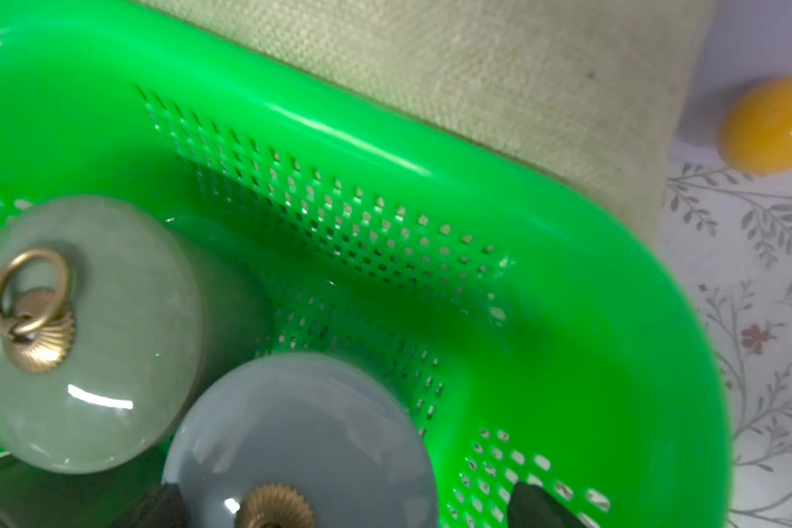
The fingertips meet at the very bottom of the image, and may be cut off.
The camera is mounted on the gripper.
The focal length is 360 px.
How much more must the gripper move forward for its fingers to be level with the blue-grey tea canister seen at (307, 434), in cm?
0.8
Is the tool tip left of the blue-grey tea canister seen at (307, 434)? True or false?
False.
